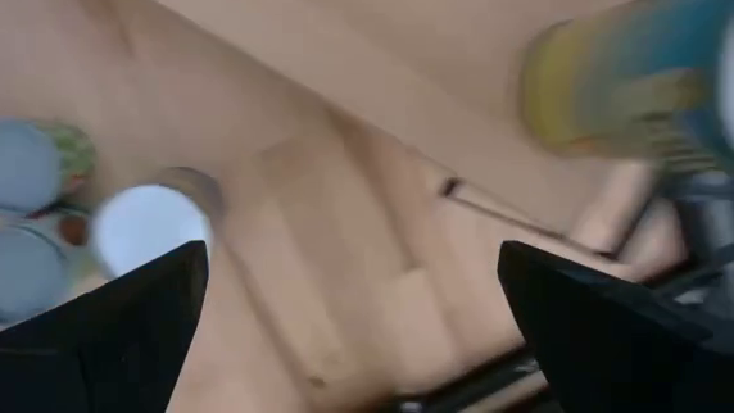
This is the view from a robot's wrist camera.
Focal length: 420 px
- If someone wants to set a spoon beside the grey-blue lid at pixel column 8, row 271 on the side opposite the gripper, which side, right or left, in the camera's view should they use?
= left
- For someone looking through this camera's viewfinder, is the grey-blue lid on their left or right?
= left
